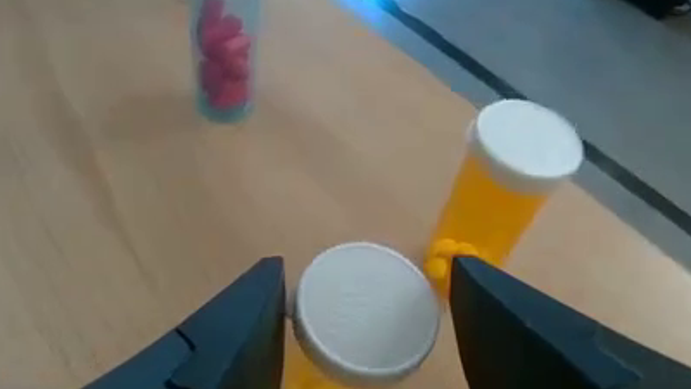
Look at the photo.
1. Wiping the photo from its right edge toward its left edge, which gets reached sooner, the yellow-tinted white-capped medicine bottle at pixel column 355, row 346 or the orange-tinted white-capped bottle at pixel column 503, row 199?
the orange-tinted white-capped bottle
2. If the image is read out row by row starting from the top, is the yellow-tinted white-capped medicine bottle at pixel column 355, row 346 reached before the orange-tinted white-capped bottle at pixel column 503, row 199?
no
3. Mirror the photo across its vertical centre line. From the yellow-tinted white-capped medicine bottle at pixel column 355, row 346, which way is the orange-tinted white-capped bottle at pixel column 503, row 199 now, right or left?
left
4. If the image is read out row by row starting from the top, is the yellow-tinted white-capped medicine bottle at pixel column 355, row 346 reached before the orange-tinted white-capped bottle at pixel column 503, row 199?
no
